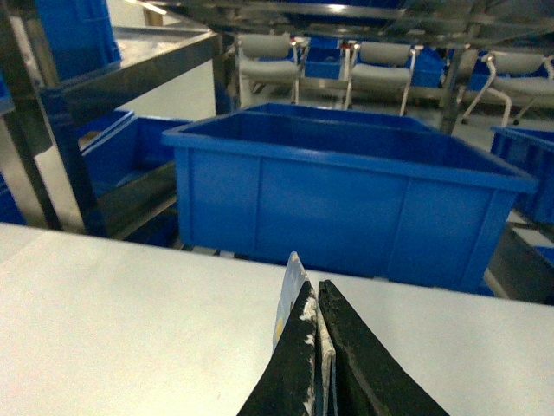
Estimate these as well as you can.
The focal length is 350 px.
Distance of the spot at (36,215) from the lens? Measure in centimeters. 49.0 centimeters
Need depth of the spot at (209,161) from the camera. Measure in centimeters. 47.1 centimeters
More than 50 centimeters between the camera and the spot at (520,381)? Nope
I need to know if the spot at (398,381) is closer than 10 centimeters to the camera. Yep
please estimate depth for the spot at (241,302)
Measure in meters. 0.384 meters
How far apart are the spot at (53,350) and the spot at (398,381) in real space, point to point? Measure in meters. 0.367 meters
